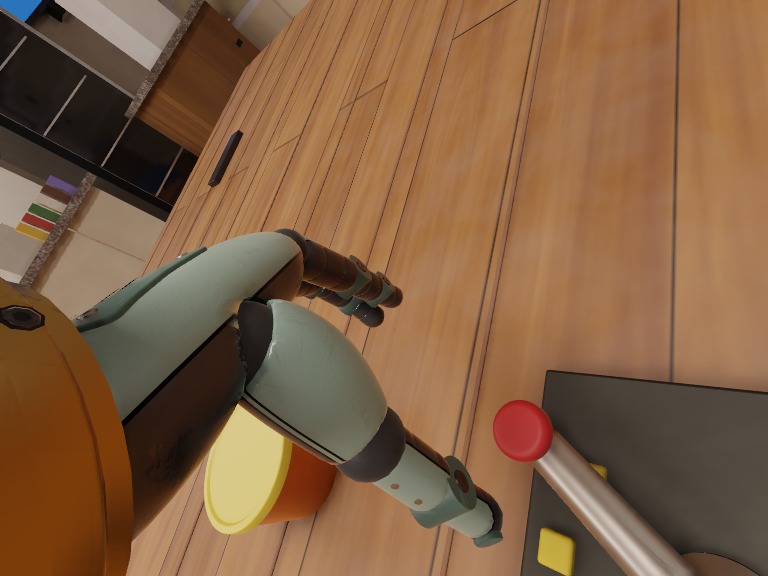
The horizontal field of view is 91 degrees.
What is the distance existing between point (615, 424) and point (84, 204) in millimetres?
3691

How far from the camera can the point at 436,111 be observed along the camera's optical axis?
0.454 m

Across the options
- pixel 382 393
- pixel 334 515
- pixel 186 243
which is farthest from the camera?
pixel 186 243

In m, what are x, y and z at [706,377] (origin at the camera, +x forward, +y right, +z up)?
(0.187, 0.158, -0.044)

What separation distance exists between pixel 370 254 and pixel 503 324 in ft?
0.625

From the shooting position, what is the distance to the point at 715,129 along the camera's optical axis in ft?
0.760

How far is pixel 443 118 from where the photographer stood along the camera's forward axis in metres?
0.438

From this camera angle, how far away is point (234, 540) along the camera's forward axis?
0.378m

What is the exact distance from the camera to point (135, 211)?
3137mm

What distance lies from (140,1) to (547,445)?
163.69 inches

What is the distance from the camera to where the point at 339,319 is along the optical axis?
413 mm

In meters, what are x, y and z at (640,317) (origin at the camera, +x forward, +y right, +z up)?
(0.217, 0.146, -0.017)

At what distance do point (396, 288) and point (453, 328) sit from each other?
0.136 metres

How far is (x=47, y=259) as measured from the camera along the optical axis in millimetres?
2740

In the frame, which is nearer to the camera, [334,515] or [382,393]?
[382,393]

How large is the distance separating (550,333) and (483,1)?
0.463 m

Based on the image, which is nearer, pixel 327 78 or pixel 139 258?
pixel 327 78

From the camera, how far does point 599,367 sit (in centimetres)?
22.0

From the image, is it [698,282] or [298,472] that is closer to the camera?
[698,282]

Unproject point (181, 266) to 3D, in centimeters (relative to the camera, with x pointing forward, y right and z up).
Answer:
(8.0, -4.2, 0.4)

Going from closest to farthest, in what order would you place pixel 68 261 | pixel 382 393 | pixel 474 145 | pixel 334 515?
pixel 382 393 < pixel 334 515 < pixel 474 145 < pixel 68 261

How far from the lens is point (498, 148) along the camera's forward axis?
0.355 m

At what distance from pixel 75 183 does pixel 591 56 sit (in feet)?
14.823
